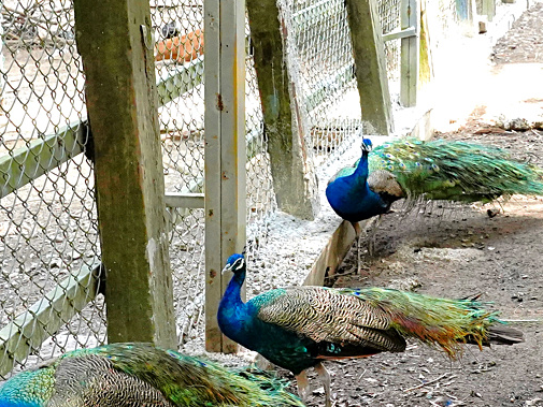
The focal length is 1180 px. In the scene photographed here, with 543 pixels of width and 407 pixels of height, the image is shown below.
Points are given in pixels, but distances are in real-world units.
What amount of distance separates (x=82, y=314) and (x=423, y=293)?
1.97m

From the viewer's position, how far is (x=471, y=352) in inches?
172

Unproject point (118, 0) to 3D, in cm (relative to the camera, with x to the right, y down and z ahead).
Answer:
(-38, -50, 293)

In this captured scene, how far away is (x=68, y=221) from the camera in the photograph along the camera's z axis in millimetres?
5459

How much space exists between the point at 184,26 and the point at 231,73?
52.4 inches

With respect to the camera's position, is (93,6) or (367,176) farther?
(367,176)

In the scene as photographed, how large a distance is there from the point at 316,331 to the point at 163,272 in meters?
0.62

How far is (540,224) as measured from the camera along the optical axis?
20.0 feet

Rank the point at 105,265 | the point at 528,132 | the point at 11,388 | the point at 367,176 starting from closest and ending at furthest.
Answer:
the point at 11,388, the point at 105,265, the point at 367,176, the point at 528,132

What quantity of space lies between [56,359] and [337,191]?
255cm

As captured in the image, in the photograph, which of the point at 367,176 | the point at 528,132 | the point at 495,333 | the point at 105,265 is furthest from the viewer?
the point at 528,132

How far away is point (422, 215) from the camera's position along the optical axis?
635cm

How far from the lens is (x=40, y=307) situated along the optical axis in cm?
301

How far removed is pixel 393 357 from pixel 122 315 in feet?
4.84

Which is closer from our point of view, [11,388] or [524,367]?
[11,388]

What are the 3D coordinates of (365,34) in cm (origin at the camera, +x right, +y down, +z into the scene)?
(53, -95, 663)

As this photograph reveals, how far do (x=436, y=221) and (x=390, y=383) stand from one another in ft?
7.26

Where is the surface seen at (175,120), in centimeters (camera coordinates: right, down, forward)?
(-49, -43, 611)

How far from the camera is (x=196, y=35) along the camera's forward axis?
4603 mm

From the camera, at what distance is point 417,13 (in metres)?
7.98

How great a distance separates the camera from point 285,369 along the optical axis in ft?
13.2

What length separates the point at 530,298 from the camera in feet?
16.2

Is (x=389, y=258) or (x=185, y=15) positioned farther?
(x=389, y=258)
